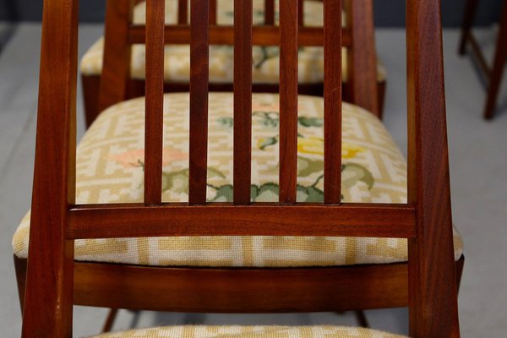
Quick one: the chair seat cushion at (125, 184) or the horizontal wooden rail at (241, 220), which is bigger? Tell me briefly. Answer: The chair seat cushion, in real size.
